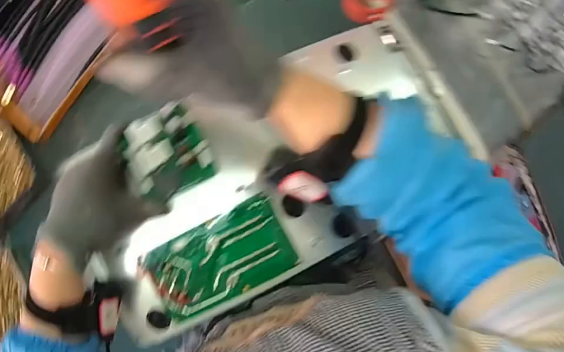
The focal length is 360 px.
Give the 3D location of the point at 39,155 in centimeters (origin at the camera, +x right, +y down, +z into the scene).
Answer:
(-40.3, -3.2, 50.6)

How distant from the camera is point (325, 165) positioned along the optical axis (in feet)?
0.93

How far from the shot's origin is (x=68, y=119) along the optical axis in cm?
51.8

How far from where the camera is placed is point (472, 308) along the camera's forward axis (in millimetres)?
211

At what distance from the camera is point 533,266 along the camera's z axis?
203 millimetres

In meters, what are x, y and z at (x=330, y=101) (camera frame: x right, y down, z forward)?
(0.037, -0.056, 0.267)

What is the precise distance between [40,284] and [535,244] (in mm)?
436

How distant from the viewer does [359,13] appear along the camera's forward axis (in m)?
0.55

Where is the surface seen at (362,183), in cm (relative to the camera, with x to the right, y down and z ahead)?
(6.1, 0.5, 27.0)

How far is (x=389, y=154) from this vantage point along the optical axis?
10.31 inches

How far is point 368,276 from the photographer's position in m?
0.45

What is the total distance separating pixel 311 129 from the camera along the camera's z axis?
264mm

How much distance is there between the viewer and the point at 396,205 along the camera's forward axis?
0.926 ft

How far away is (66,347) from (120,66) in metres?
0.26
